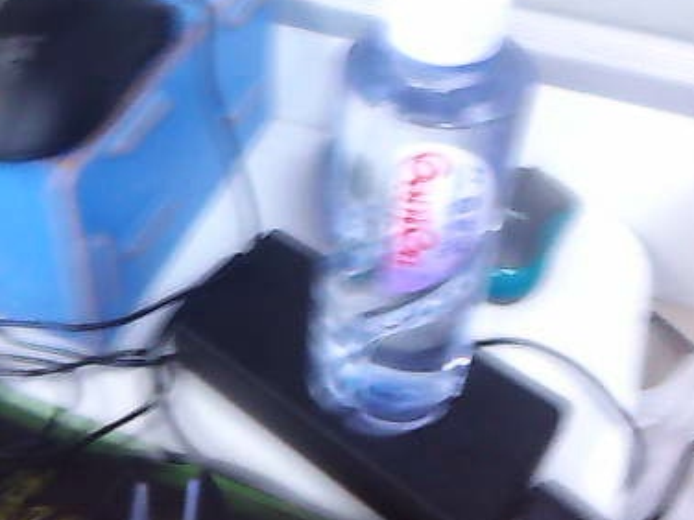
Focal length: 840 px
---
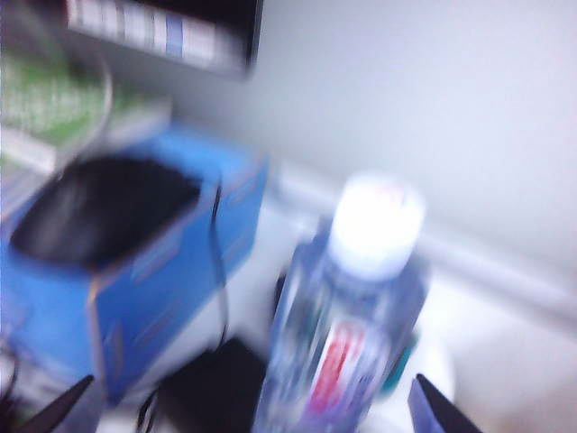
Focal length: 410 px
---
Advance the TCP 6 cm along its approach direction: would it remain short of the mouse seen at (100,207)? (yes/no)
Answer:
Yes
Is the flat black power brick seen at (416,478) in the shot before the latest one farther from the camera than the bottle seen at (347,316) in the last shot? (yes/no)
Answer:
Yes
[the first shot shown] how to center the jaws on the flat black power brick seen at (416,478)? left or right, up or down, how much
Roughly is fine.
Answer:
Right 7 cm, down 19 cm
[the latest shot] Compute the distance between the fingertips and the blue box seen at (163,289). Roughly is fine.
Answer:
21 cm
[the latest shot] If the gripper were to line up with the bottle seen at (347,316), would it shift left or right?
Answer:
Right
